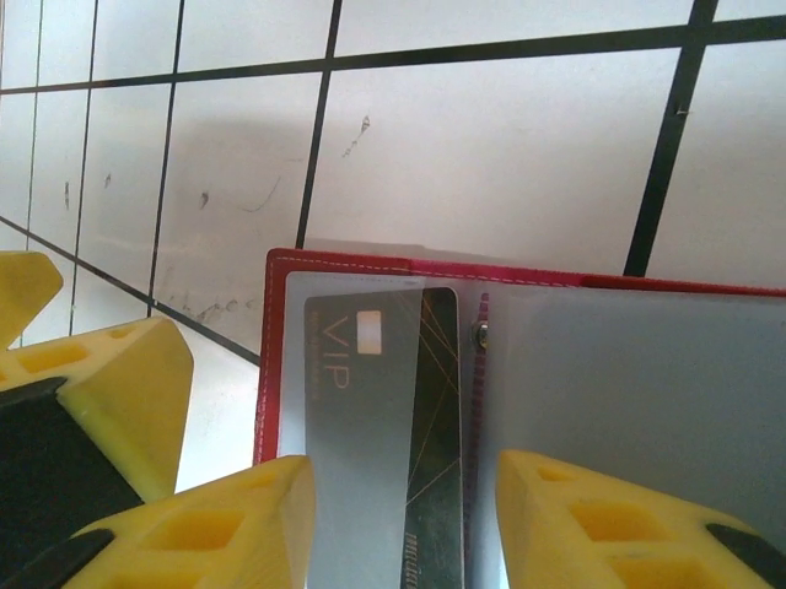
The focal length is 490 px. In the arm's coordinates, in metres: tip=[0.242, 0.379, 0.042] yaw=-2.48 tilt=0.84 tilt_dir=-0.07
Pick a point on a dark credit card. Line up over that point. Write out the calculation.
Dark credit card: pixel (370, 428)
Spot straight below the gripper: (467, 453)
Gap right in the picture ≈ -0.028 m
Gap up in the picture ≈ 0.003 m
Picture right, in the arm's axes = (cos(yaw), sin(yaw)) = (cos(-2.48), sin(-2.48)) = (-0.789, -0.614)
Picture up, in the arm's axes = (-sin(yaw), cos(yaw)) = (0.614, -0.789)
Move = gap right * picture right + gap up * picture up = -0.028 * (-0.789, -0.614) + 0.003 * (0.614, -0.789) = (0.024, 0.015) m
New position = tip + move = (0.242, 0.379) + (0.024, 0.015) = (0.266, 0.394) m
Distance to move = sqrt(0.024^2 + 0.015^2) = 0.028 m
Already lined up (within 0.02 m)? 0.028 >= 0.02, so no
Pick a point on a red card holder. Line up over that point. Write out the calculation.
Red card holder: pixel (267, 369)
Spot straight below the gripper: (467, 453)
Gap right in the picture ≈ -0.074 m
Gap up in the picture ≈ 0.016 m
Picture right, in the arm's axes = (cos(yaw), sin(yaw)) = (cos(-2.48), sin(-2.48)) = (-0.789, -0.614)
Picture up, in the arm's axes = (-sin(yaw), cos(yaw)) = (0.614, -0.789)
Move = gap right * picture right + gap up * picture up = -0.074 * (-0.789, -0.614) + 0.016 * (0.614, -0.789) = (0.068, 0.033) m
New position = tip + move = (0.242, 0.379) + (0.068, 0.033) = (0.310, 0.412) m
Distance to move = sqrt(0.068^2 + 0.033^2) = 0.076 m
Already lined up (within 0.02 m)? 0.076 >= 0.02, so no
